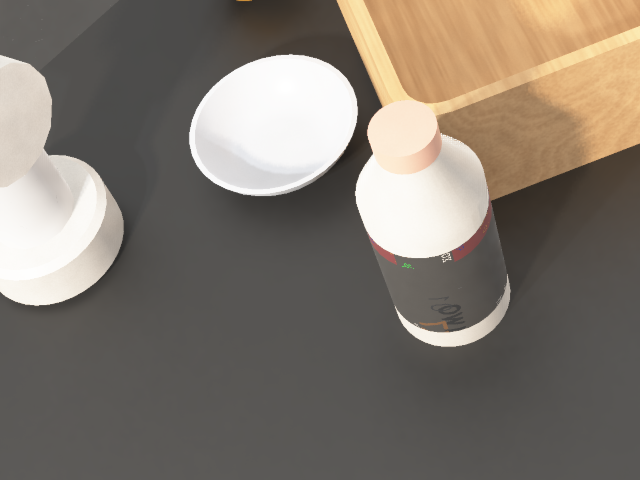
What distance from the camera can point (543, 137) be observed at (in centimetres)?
67.8

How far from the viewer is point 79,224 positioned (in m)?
0.72

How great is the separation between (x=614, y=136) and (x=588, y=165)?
2.1cm

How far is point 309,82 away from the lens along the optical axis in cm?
76.2

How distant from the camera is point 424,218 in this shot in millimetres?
581

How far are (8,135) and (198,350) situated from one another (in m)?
0.15

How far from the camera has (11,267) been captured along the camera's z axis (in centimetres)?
71.4

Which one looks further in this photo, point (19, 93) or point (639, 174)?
point (639, 174)

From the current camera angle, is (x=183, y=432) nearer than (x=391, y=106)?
No

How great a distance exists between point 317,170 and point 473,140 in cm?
9.3

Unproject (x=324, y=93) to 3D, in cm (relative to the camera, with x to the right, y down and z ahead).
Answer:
(0.3, -8.3, 75.8)

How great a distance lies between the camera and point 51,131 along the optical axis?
809mm

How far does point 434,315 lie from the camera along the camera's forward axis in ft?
2.10

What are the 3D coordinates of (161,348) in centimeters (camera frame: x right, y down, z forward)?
(-8.4, 5.7, 70.6)

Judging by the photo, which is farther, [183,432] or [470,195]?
[183,432]

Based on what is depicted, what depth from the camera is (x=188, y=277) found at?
72.7 cm

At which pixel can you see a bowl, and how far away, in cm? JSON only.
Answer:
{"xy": [274, 125], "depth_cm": 76.5}

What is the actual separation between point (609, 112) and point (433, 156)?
0.15 meters
